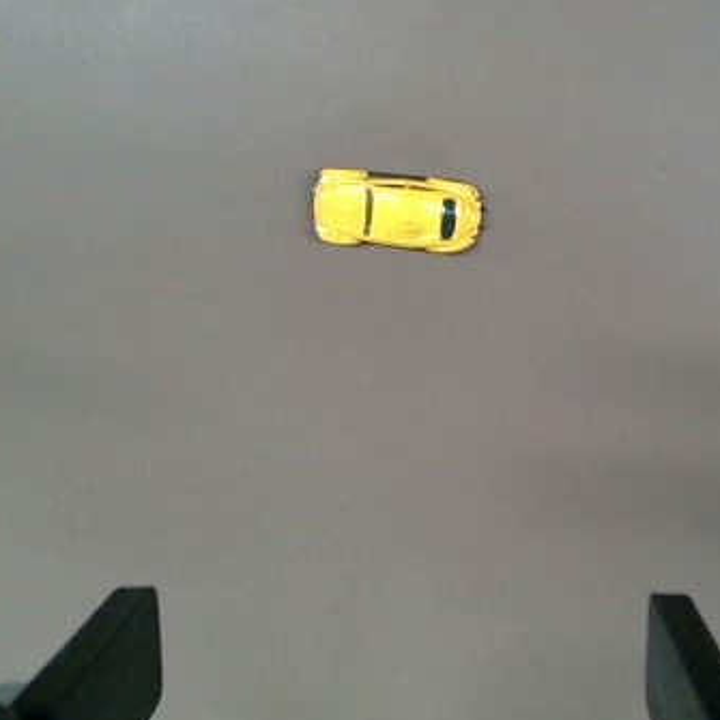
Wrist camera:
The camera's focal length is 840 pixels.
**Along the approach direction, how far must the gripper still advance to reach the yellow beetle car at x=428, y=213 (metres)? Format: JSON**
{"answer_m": 0.359}

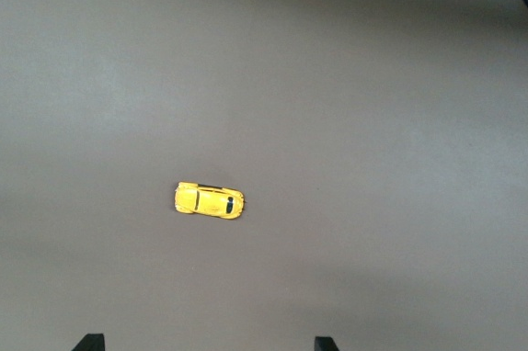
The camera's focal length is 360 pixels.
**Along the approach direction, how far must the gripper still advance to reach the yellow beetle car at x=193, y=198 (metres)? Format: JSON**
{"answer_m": 0.384}

